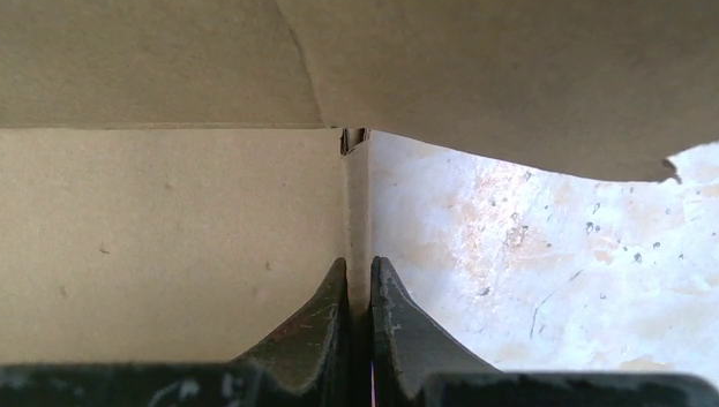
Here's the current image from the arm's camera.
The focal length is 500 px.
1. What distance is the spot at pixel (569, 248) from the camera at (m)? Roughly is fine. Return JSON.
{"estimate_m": 0.17}
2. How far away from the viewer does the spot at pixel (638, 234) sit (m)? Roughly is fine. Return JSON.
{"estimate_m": 0.17}
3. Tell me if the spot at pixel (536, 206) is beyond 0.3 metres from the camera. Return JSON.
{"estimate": false}
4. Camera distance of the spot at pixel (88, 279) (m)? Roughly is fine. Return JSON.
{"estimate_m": 0.16}
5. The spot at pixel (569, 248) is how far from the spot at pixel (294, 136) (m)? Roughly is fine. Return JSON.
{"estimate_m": 0.10}
